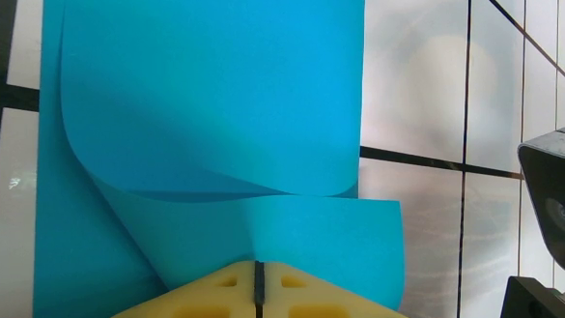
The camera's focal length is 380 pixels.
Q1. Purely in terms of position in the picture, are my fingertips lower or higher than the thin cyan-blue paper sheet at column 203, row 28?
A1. lower

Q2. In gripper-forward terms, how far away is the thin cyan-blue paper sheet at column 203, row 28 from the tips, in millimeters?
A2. 24 mm

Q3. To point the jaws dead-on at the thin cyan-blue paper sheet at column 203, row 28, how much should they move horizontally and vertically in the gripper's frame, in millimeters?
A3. left: 14 mm, then up: 56 mm

